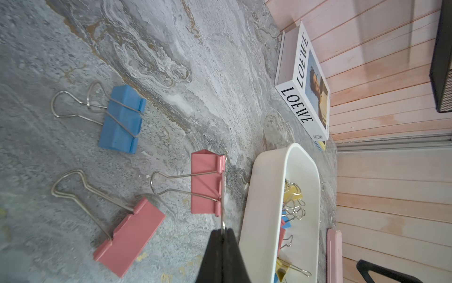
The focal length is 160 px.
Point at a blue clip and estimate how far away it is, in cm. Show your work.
Pixel: (120, 117)
Edges: (115, 149), (129, 85)
Span in the image = √((129 − 115)² + (149 − 85)²) = 66 px
Physical span ≈ 5.0 cm
Depth = focal length × physical span / span in the image = 160 × 5.0 / 66 = 12.1 cm
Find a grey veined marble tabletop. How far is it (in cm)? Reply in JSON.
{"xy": [171, 48], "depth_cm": 18.2}
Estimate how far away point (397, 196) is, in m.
0.590
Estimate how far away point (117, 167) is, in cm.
13.8
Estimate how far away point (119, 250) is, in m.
0.123
